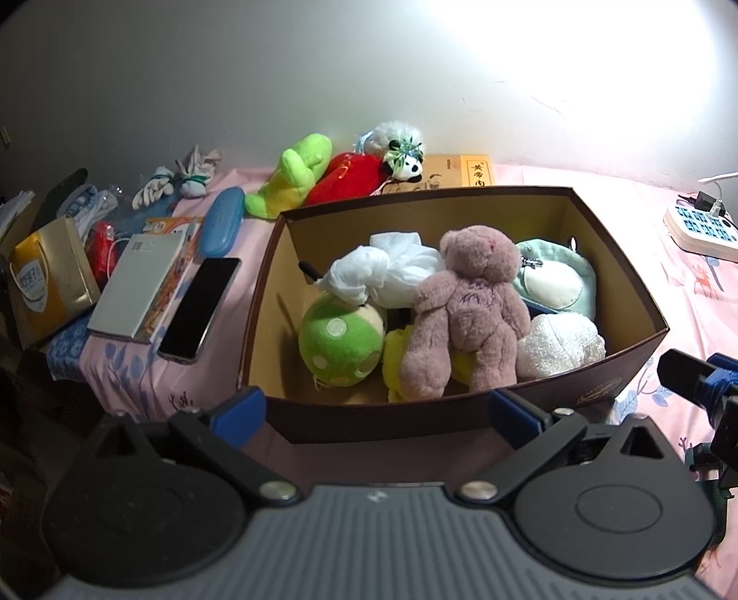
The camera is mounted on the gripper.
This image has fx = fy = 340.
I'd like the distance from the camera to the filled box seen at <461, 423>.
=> Looks like 0.252 m.
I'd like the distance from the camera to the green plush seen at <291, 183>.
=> Looks like 0.492 m.
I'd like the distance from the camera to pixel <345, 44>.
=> Looks like 0.453 m.
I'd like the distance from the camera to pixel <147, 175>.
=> Looks like 0.703 m.
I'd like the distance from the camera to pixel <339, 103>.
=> Looks like 0.543 m.
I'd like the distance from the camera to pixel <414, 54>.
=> Looks like 0.454 m.
